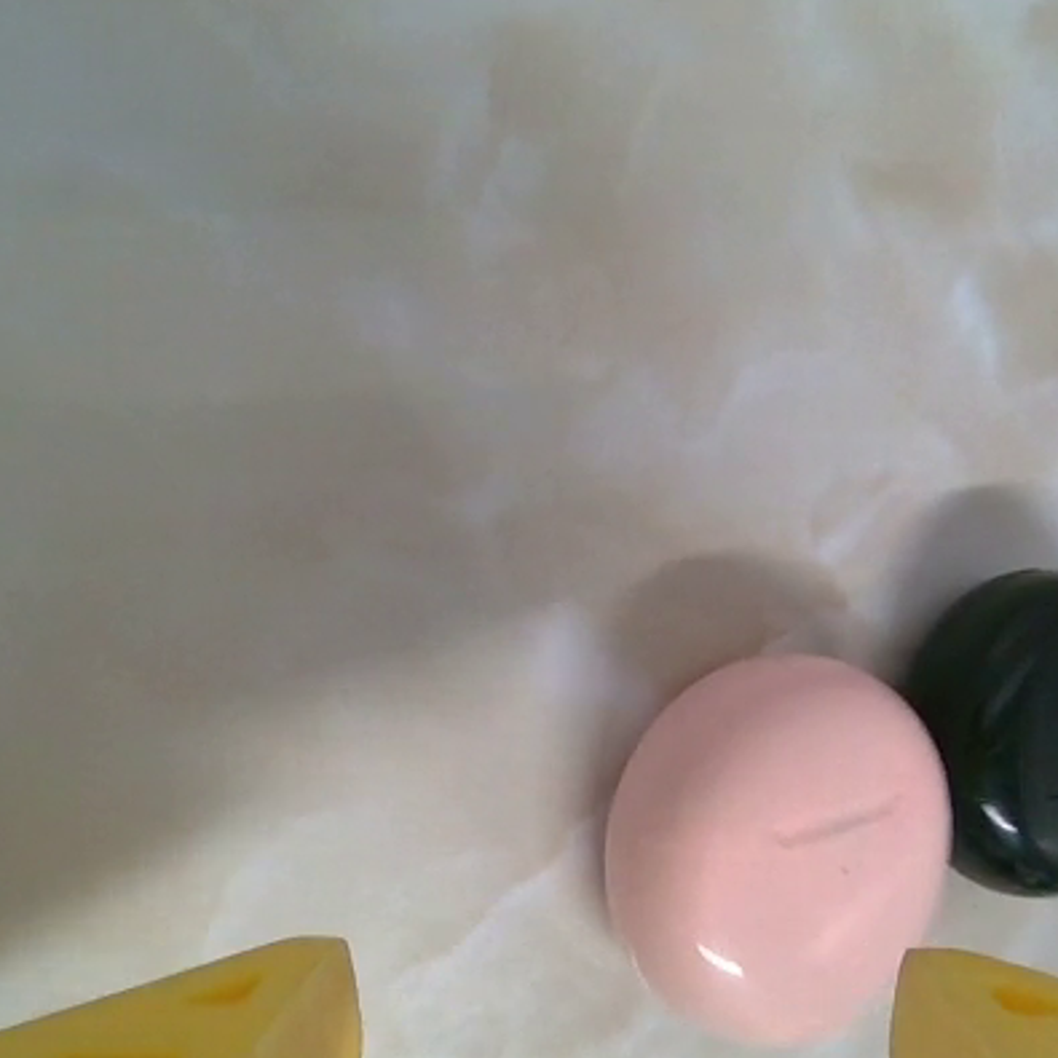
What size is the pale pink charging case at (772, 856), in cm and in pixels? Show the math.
Physical size ≈ 4.7 cm
Opposite edges: (715, 1029), (837, 663)
Size in the image = √((837 − 715)² + (1029 − 663)²) = 386 px
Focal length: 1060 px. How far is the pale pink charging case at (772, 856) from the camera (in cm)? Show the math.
Depth = focal length × physical size / size in the image = 1060 × 4.7 / 386 = 12.9 cm
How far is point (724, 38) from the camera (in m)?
0.14
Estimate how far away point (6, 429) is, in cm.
9.9
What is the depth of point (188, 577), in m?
0.11
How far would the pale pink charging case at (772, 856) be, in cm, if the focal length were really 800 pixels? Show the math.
Depth = focal length × physical size / size in the image = 800 × 4.7 / 386 = 9.7 cm
